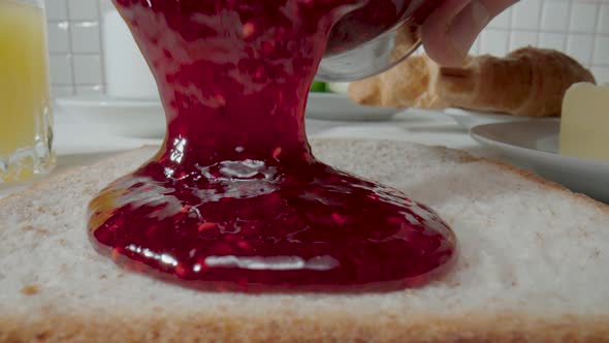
Estimate depth: the croissant.
=> In camera coordinates, the croissant has a depth of 471 millimetres.
Tell me how long the croissant is, end to end.
=> The length of the croissant is about 140 millimetres.
